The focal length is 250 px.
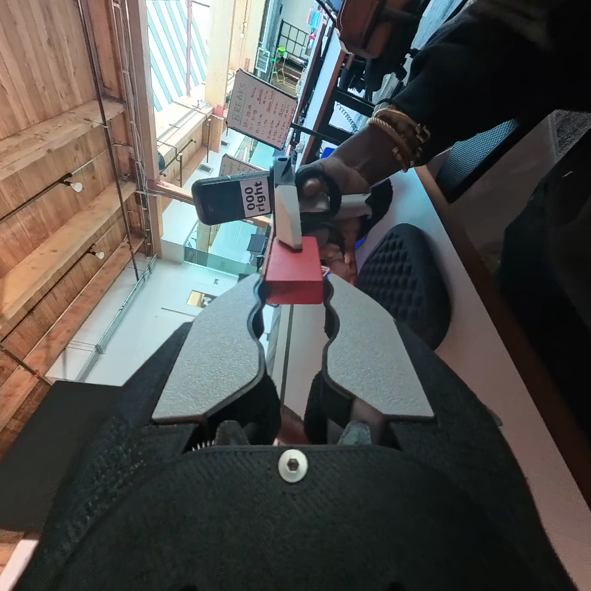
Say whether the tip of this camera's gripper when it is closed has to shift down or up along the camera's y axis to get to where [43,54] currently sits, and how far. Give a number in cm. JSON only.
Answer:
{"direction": "up", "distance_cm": 246.9}

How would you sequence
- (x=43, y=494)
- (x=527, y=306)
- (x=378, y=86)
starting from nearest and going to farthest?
(x=527, y=306) → (x=43, y=494) → (x=378, y=86)

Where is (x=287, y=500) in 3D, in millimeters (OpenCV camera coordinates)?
(-1, 37, 45)

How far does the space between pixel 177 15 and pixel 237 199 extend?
6.718m

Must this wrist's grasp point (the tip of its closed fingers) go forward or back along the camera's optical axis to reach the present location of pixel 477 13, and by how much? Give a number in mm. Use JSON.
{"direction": "forward", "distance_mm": 76}

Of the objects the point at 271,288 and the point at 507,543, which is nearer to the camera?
the point at 507,543

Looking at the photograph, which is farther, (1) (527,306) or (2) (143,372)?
(1) (527,306)

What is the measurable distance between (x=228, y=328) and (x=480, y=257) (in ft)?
0.833

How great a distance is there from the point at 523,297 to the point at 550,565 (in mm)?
230

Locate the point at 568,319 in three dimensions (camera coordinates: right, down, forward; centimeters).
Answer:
(18.4, 1.6, 16.7)

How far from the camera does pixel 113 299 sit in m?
4.897

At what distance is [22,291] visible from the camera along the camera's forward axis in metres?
2.797

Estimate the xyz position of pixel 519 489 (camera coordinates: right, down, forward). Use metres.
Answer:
(0.045, 0.039, 0.049)

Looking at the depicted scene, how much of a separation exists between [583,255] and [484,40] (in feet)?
0.703

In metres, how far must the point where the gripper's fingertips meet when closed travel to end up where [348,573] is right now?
0.118

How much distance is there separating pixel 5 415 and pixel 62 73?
411.9 centimetres

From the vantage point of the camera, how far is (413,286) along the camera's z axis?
0.831 feet

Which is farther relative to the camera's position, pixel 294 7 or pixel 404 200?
pixel 294 7

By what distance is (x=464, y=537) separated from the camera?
0.133ft

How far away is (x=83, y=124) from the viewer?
2988 mm

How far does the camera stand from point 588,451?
5.32 inches

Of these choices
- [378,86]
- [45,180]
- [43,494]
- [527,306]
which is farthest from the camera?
[45,180]

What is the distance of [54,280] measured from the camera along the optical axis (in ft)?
11.769

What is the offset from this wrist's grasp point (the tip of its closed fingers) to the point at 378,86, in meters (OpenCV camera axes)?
(0.579, -1.456, 1.592)

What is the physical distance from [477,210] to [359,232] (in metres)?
0.618

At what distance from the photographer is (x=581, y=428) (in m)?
0.143

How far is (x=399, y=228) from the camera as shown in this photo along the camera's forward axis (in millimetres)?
313
